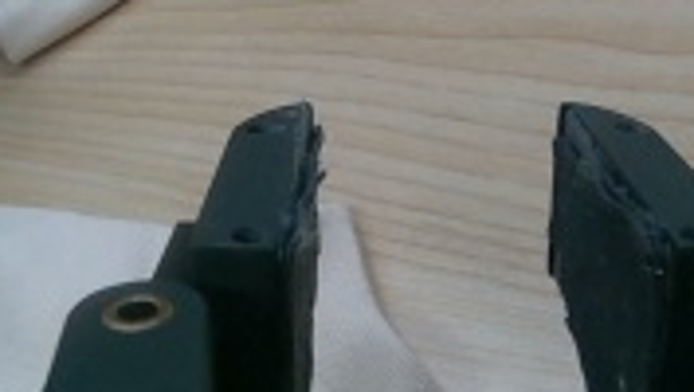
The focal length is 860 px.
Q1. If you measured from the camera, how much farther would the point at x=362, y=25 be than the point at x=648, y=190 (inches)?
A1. Roughly 6.0 inches

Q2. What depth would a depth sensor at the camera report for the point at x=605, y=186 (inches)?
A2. Roughly 3.4 inches

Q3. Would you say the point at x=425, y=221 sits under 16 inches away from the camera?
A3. Yep

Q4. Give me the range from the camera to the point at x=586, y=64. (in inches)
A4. Roughly 7.8 inches

